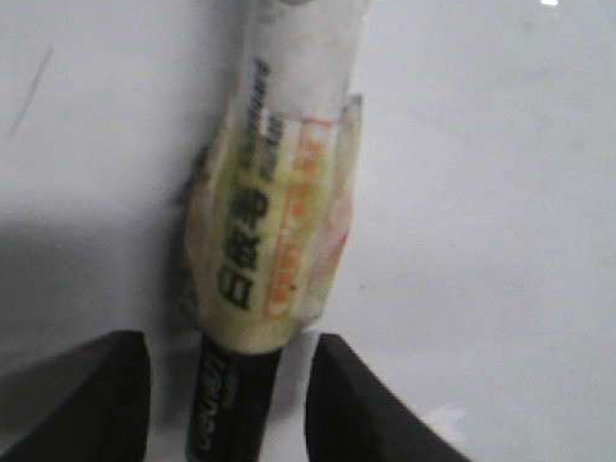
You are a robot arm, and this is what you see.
Shift needed to aim at the marker seen at (x=272, y=191), excluding any forward motion? Use mm. Reply in plain English.
The end effector points straight at the marker seen at (x=272, y=191) after shifting 6mm to the right and 44mm up.
What's the camera depth reading for the marker seen at (x=272, y=191)? Use mm. Reply in plain English.
The marker seen at (x=272, y=191) appears at a camera distance of 84mm.
